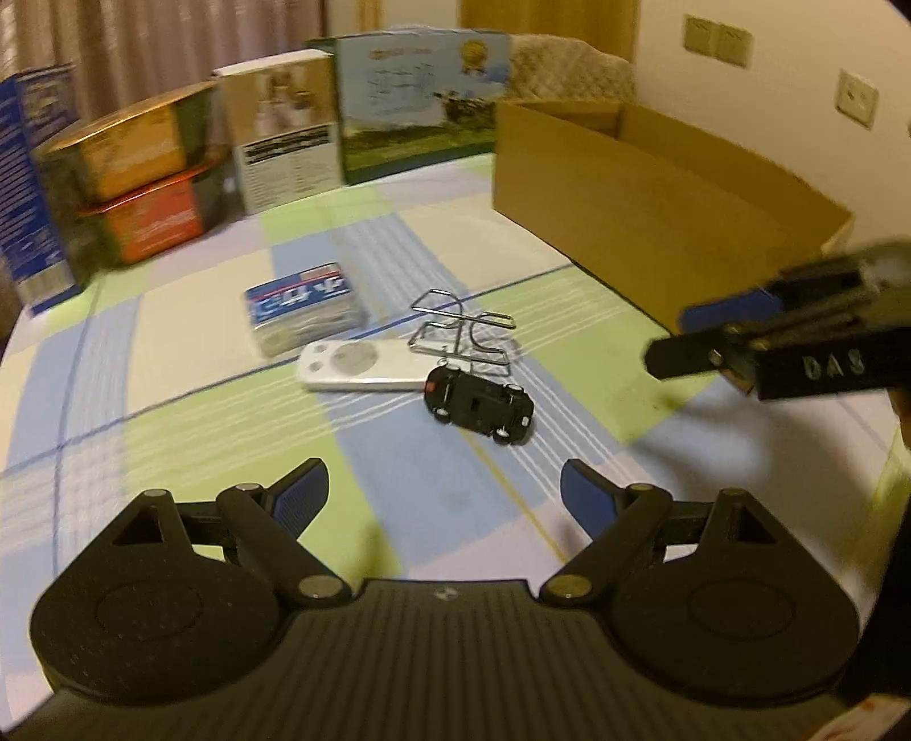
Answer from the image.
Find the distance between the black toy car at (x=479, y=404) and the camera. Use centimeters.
About 23.9 centimeters.
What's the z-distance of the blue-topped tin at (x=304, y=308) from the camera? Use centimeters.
About 28.2 centimeters.
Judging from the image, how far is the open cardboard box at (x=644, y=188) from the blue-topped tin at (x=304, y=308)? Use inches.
About 10.3 inches.
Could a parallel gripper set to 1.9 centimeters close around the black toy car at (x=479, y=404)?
No.
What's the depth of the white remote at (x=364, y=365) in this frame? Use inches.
About 10.7 inches.
